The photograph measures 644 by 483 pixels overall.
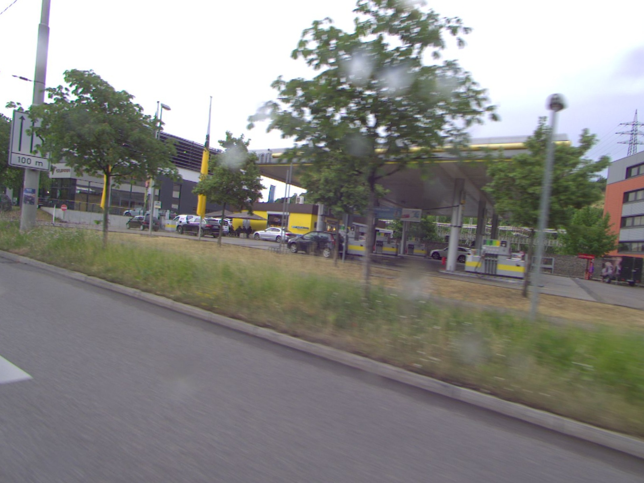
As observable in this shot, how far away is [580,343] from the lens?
547 cm

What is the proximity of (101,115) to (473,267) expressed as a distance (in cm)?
1741

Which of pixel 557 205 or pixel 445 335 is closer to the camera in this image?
pixel 445 335

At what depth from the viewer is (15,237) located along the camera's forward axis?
15176 millimetres

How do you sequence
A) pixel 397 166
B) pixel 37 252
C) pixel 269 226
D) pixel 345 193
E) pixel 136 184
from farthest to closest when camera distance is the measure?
pixel 269 226 → pixel 345 193 → pixel 136 184 → pixel 37 252 → pixel 397 166

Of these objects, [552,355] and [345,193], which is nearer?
[552,355]

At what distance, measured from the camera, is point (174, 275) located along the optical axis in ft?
28.8

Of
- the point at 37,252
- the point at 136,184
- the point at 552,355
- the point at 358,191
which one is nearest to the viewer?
the point at 552,355

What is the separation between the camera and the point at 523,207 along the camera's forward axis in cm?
1208

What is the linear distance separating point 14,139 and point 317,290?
1440 cm

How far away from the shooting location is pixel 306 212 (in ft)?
140

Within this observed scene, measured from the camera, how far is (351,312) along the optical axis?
7.06 m

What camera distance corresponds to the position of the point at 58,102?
40.4 feet

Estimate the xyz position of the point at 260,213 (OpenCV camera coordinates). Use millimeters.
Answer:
(-7113, -3118, 46764)

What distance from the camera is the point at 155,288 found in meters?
8.43

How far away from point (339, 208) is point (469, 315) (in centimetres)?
1001

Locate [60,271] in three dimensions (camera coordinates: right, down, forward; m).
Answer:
(-6.63, 0.75, 10.44)

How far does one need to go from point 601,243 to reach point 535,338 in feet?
136

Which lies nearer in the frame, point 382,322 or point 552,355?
point 552,355

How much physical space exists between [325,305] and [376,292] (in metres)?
1.01

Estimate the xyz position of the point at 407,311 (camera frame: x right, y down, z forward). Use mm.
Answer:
(1435, 1130, 6595)

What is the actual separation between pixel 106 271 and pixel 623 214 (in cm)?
7758

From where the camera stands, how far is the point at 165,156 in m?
12.4
